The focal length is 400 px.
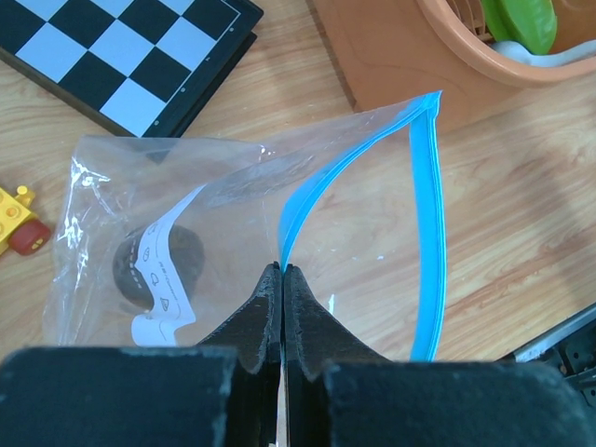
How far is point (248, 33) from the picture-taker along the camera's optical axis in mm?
341

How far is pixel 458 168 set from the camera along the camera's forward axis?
0.422 m

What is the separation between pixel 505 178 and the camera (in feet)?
1.430

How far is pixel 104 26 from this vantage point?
0.310m

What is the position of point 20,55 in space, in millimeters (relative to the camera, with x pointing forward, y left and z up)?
(290, 205, 124)

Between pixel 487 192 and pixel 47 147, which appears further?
pixel 487 192

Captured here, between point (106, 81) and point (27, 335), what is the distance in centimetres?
20.1

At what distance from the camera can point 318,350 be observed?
0.078 metres

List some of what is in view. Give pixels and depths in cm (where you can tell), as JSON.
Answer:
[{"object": "zip-top bag", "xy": [118, 178], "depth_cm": 31.9}, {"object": "zipper", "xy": [430, 234]}]

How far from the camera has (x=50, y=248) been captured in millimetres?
307

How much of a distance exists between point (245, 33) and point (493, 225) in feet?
1.008

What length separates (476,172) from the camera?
0.427 m

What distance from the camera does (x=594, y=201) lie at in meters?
0.465

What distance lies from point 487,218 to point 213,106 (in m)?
0.296

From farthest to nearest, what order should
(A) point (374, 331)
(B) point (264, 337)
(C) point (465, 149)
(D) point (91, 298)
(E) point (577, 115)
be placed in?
(E) point (577, 115) > (C) point (465, 149) > (A) point (374, 331) > (D) point (91, 298) > (B) point (264, 337)

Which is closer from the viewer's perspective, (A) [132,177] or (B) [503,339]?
(A) [132,177]

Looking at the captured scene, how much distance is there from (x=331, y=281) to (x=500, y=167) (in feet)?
0.758

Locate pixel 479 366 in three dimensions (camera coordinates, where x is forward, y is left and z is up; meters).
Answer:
(0.035, -0.016, -0.012)
